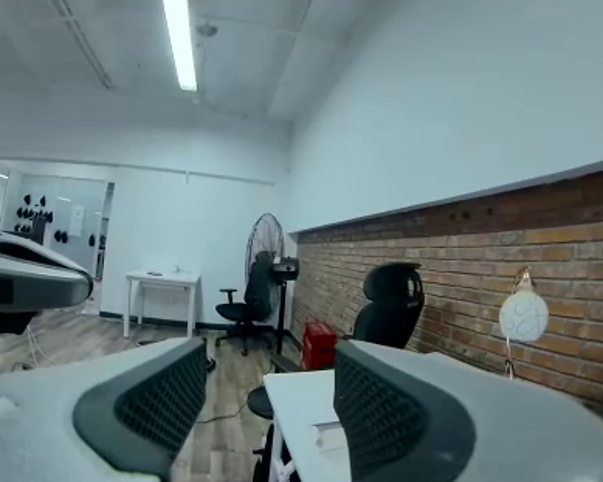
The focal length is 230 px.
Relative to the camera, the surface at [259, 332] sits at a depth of 2.99 metres.
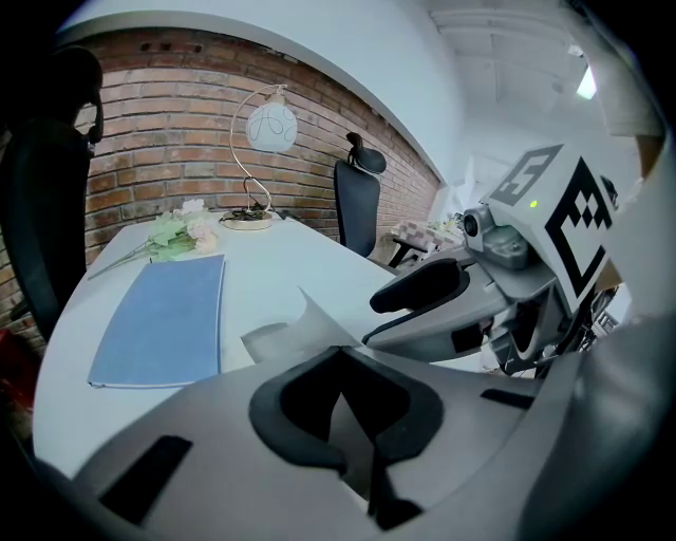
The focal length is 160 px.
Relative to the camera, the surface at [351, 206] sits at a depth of 0.73 metres.
